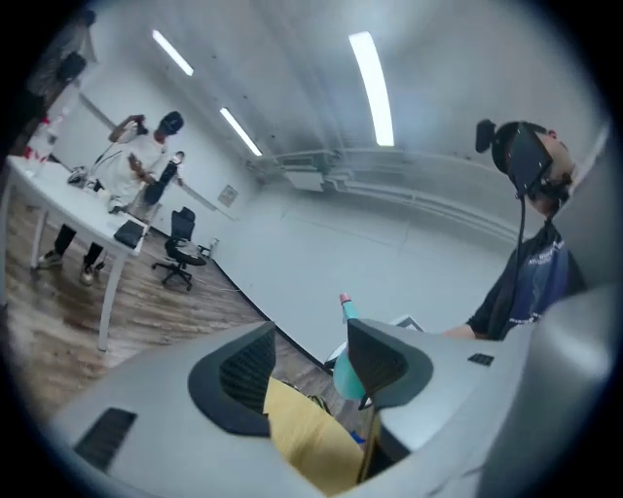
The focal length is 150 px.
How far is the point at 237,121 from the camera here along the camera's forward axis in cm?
275.2

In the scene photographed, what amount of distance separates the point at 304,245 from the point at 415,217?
277.0 cm

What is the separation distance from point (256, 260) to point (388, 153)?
4.508m

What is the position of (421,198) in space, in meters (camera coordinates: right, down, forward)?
(2.109, -0.929, 2.370)

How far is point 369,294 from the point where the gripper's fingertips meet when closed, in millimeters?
2951

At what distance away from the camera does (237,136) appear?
3.966 metres

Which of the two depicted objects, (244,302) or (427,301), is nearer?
(427,301)

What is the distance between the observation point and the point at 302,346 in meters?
2.719

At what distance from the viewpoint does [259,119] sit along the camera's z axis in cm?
327.8

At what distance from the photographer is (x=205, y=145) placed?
3.771m

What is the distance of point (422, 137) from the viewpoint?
215.5cm

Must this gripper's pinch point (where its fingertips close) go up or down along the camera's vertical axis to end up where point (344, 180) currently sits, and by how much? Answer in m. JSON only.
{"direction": "up", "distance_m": 1.579}

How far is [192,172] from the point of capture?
380.1 centimetres

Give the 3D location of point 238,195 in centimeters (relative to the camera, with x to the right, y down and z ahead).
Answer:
(-300.8, -207.4, 540.7)

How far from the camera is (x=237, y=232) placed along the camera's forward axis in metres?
5.235

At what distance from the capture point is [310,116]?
2.593 metres

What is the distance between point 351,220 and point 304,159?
195.8 centimetres

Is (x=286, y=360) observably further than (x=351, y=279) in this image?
No

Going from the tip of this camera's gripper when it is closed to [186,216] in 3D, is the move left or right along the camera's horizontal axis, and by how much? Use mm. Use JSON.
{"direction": "left", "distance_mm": 2677}

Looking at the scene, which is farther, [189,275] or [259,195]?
[259,195]

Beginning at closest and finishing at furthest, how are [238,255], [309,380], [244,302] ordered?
[309,380] < [244,302] < [238,255]

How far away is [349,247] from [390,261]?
3.065 feet

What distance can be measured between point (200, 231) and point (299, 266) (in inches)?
162.60

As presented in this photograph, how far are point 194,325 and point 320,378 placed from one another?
2.180m

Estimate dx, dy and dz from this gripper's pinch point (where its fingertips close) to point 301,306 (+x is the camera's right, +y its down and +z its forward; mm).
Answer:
(-253, 1279, 3007)

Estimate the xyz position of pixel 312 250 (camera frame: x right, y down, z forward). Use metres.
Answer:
(0.016, 0.085, 3.610)

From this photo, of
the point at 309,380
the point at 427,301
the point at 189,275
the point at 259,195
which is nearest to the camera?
the point at 309,380
